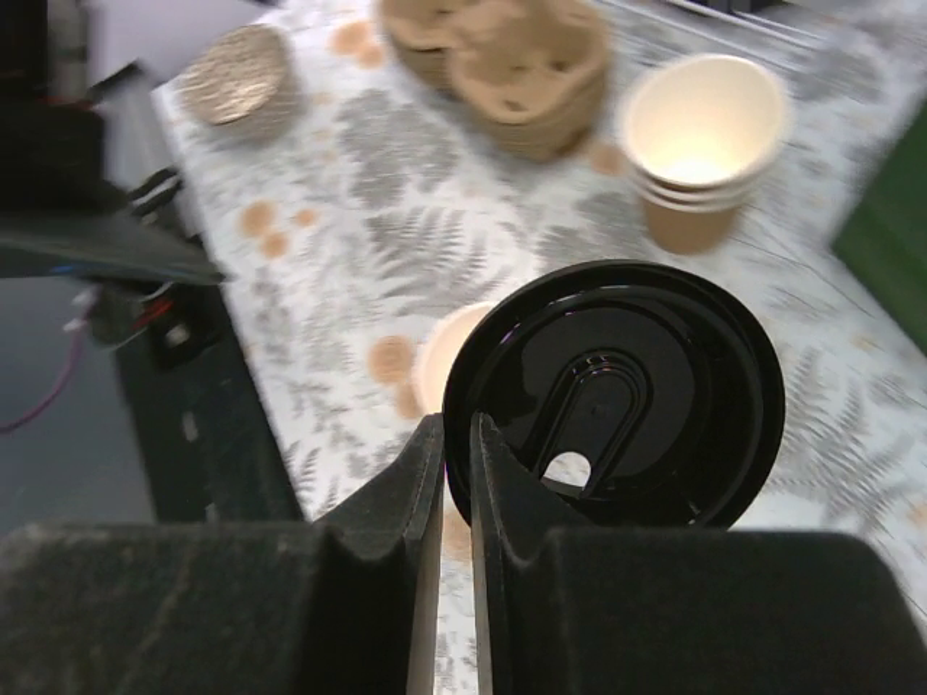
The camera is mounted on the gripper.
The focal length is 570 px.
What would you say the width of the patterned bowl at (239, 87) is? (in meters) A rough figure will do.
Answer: From the image, the width of the patterned bowl at (239, 87) is estimated at 0.10 meters.
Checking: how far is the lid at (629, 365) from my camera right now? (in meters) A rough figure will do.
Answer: The distance between the camera and the lid at (629, 365) comes out to 0.16 meters.
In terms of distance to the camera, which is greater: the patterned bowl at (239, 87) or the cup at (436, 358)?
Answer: Between the patterned bowl at (239, 87) and the cup at (436, 358), the object deeper in the scene is the patterned bowl.
